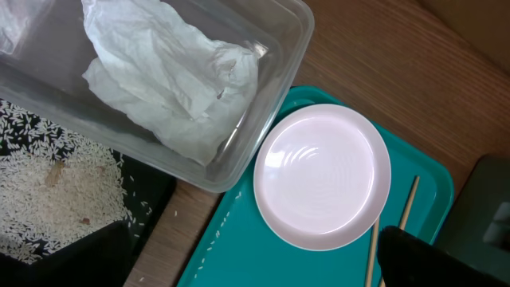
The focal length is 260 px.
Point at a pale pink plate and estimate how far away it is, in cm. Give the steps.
Position in the image: (323, 178)
Edge pixels: (322, 104), (322, 249)
Size in the image = 249 − 104 = 145 px
Actual size ≈ 19.2 cm
Depth = focal length × actual size ÷ size in the image = 260 × 19.2 ÷ 145 = 34.4 cm
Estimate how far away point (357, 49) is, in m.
0.355
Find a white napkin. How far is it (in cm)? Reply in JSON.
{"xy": [174, 76], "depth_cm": 24.9}
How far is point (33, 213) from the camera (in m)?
0.282
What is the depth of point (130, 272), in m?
0.305
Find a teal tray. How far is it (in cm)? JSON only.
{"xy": [243, 257], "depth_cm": 33.4}
